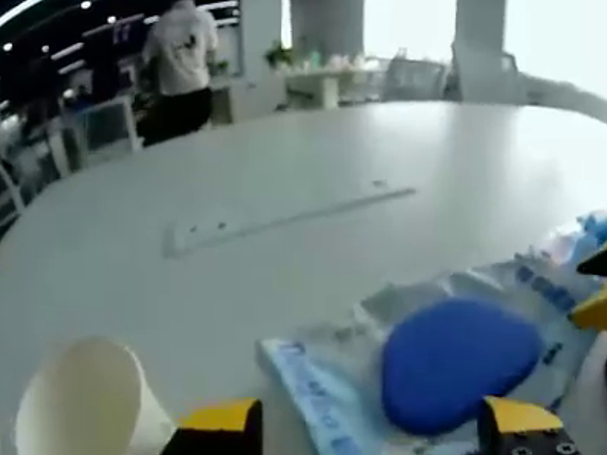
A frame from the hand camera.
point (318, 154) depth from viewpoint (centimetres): 53
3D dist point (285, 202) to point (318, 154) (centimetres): 17
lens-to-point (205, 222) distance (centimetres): 36
